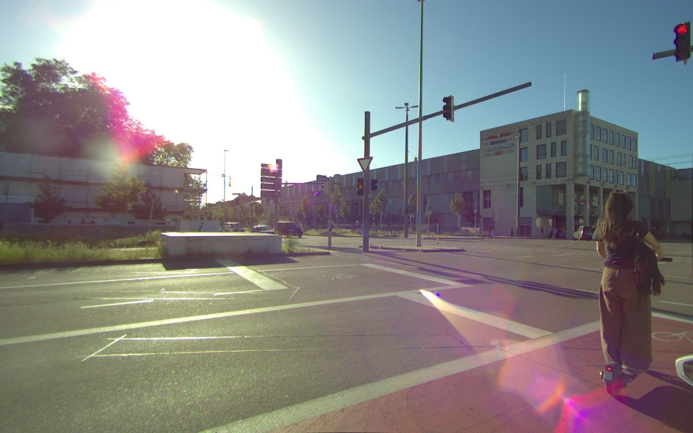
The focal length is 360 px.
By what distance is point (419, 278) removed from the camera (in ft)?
28.3

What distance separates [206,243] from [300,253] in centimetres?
329

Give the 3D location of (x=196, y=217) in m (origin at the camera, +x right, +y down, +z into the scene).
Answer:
(-21.40, -0.26, 49.73)

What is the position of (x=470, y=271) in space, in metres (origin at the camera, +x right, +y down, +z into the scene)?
(3.41, 1.43, 9.99)

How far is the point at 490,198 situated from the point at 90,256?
71.3 meters

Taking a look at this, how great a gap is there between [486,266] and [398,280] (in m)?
4.37

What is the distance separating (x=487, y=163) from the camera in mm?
72478

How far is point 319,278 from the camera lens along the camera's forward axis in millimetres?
8338

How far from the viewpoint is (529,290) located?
25.0ft

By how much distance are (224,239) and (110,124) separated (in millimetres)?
46594

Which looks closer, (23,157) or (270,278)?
(270,278)

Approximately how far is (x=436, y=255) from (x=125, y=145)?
163 ft

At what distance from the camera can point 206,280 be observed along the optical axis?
811cm

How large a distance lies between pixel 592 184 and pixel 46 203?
82.6 metres

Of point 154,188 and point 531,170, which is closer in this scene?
point 154,188

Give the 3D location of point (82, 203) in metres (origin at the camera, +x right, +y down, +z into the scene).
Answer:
(-30.30, -1.69, 40.31)

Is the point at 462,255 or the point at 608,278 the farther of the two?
the point at 462,255

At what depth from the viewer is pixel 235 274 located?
8.72 m

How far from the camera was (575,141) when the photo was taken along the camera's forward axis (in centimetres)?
5978

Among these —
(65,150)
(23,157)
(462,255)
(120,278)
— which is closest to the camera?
(120,278)

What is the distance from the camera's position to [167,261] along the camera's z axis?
10652mm

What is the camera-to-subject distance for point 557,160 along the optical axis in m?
61.7

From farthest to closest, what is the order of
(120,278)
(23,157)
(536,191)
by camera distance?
(536,191)
(23,157)
(120,278)
